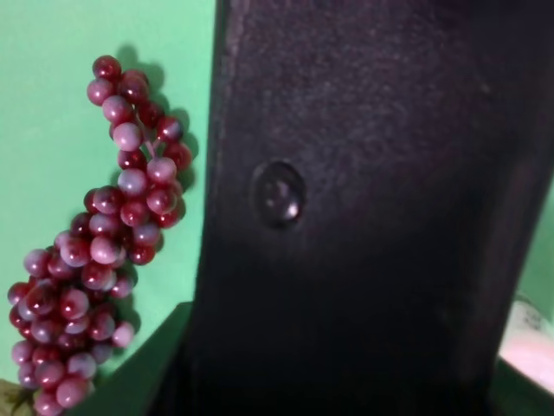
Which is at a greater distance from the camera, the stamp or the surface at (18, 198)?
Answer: stamp not found
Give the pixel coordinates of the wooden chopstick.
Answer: not in frame
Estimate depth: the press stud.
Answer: about 69mm
